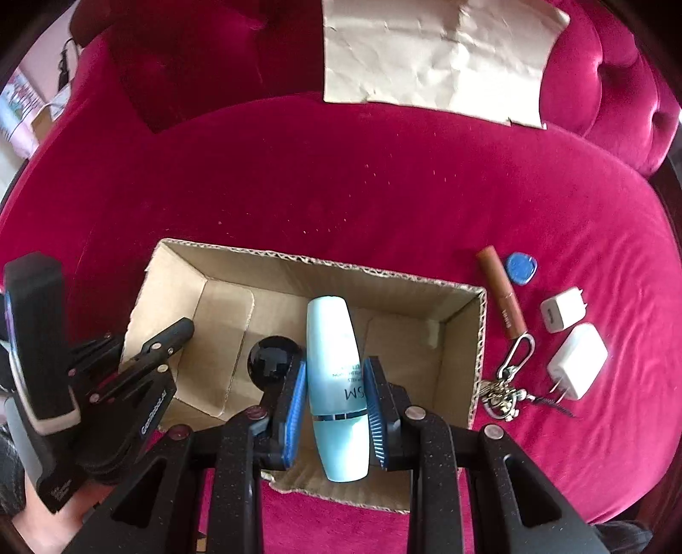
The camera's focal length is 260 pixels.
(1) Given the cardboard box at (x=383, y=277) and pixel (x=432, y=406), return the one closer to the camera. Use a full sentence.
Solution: Of the cardboard box at (x=383, y=277) and pixel (x=432, y=406), nearest the camera position is the cardboard box at (x=383, y=277).
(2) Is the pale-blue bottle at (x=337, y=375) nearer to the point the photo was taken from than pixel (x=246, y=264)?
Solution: yes
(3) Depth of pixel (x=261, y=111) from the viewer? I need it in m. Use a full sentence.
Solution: Looking through the camera, pixel (x=261, y=111) is about 0.284 metres away.
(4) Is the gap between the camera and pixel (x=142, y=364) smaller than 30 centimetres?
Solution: yes
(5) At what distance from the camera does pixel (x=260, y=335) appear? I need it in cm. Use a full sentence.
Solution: Relative to the camera, pixel (x=260, y=335) sits at a depth of 19.1 centimetres.
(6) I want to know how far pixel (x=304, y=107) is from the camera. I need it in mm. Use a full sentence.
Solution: In camera coordinates, pixel (x=304, y=107) has a depth of 272 millimetres.
